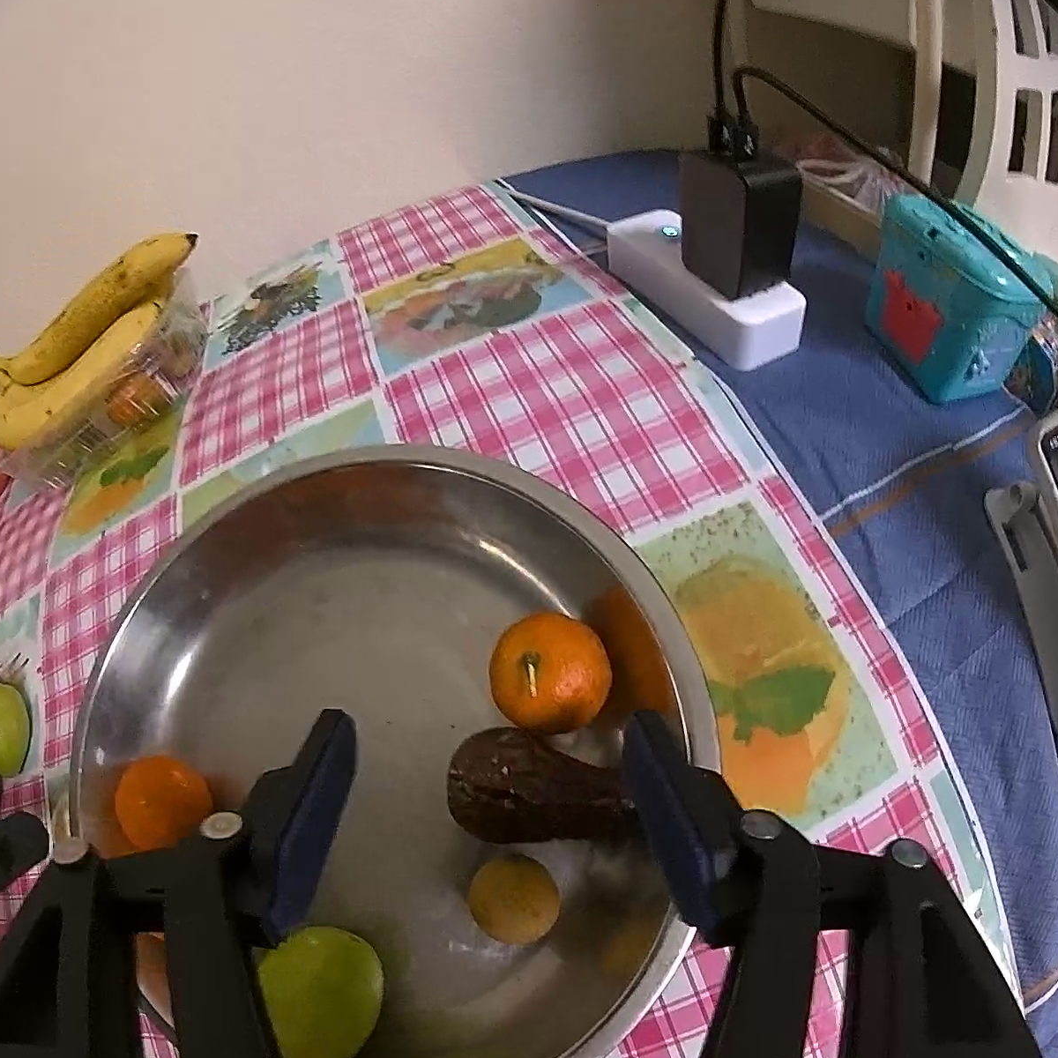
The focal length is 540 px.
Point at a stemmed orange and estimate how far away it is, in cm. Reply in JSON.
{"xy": [549, 671], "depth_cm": 14.7}
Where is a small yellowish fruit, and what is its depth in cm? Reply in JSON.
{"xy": [513, 898], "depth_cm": 13.0}
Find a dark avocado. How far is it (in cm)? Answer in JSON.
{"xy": [533, 792], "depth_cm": 13.4}
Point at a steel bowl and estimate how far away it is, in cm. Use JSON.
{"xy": [346, 477], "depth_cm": 19.8}
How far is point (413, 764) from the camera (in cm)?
17.3
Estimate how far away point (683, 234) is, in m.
0.20
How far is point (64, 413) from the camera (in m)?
0.26
